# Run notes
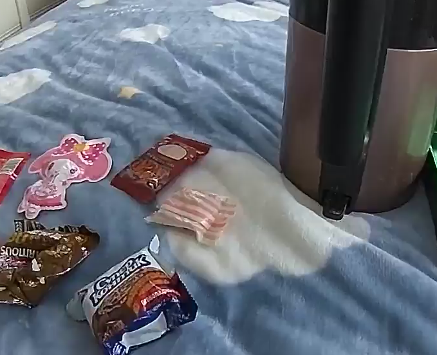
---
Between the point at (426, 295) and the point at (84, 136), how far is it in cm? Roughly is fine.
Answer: 38cm or so.
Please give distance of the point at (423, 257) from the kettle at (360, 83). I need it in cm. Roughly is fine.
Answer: They're about 16cm apart.
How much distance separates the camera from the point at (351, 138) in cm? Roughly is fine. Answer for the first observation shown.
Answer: 23cm or so.
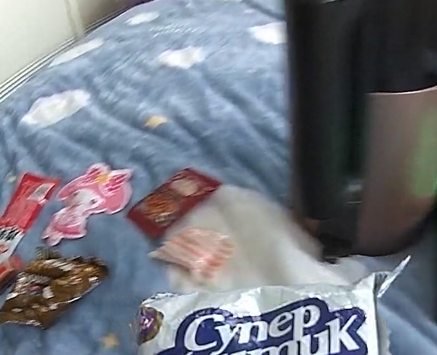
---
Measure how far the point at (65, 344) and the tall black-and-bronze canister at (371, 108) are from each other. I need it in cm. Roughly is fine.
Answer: Around 30cm, point to point.
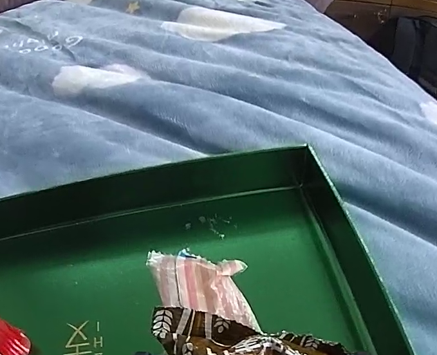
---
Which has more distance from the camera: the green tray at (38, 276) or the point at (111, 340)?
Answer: I'd go with the green tray at (38, 276).
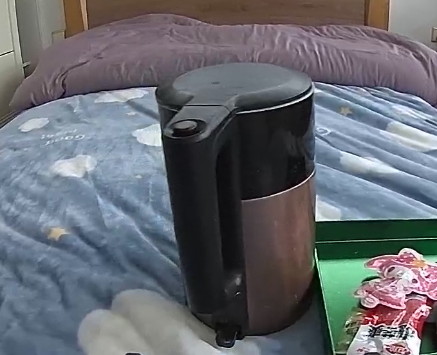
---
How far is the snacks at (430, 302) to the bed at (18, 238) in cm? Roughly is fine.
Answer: roughly 55cm
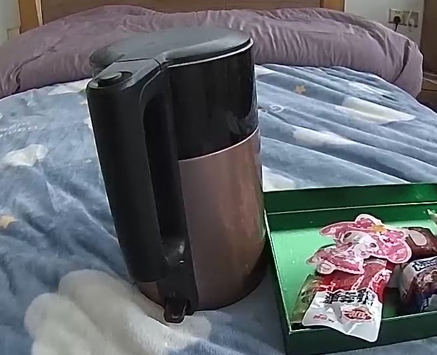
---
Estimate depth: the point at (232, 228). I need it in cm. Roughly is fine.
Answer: That's 33cm.
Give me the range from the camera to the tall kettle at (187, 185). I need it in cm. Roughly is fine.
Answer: Roughly 30cm from the viewpoint.
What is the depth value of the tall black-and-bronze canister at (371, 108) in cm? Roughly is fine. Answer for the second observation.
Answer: It's 24cm away.
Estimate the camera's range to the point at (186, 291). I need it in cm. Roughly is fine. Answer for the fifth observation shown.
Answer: Depth: 34cm.
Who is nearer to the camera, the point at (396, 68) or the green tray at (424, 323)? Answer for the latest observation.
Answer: The green tray at (424, 323) is closest.
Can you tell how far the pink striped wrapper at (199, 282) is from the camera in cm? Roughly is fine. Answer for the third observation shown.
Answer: About 17cm from the camera.
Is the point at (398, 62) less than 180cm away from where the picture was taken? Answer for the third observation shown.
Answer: Yes.
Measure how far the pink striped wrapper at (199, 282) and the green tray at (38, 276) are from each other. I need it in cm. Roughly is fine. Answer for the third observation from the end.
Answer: It's about 11cm.
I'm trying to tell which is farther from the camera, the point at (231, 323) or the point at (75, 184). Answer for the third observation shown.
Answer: The point at (75, 184) is deeper.
